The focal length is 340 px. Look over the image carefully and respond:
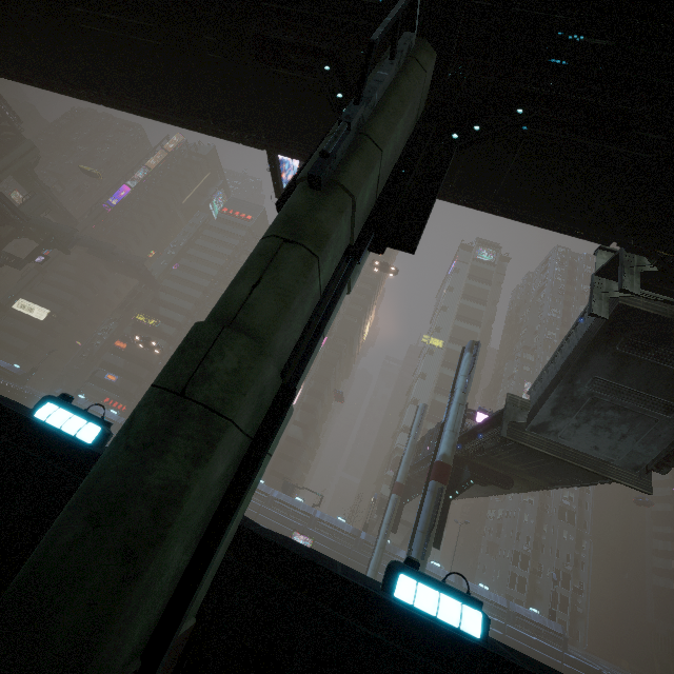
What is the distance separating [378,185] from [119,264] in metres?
76.4

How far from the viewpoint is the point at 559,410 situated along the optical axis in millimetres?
12695

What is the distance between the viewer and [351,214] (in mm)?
4008

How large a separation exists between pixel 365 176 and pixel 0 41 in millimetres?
15613

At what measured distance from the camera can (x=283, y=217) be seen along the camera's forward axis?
3.53m

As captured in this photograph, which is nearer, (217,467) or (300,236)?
(217,467)

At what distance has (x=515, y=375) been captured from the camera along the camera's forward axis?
67500mm

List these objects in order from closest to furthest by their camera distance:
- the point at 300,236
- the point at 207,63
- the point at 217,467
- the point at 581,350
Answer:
the point at 217,467
the point at 300,236
the point at 207,63
the point at 581,350

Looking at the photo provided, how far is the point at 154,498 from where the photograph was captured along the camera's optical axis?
227 cm

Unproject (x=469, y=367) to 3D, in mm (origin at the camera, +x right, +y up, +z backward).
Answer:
(8126, -1845, -20719)

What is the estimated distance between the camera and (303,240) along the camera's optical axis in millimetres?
3361

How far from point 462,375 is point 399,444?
47291mm

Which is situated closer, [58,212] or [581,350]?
[581,350]

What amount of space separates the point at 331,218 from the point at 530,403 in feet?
45.7

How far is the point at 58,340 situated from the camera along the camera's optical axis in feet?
230

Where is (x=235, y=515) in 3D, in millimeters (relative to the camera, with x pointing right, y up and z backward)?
(-954, -1676, -3164)

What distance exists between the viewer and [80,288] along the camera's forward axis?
70.9 metres

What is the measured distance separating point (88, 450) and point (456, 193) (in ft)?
32.8

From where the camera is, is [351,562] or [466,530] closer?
[351,562]

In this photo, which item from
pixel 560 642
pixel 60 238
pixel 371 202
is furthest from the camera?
pixel 60 238

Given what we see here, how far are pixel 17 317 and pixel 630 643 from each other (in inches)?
4961

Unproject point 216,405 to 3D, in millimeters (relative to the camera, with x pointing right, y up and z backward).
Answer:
(-925, -529, -2586)

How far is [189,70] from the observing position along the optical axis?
9.31 m
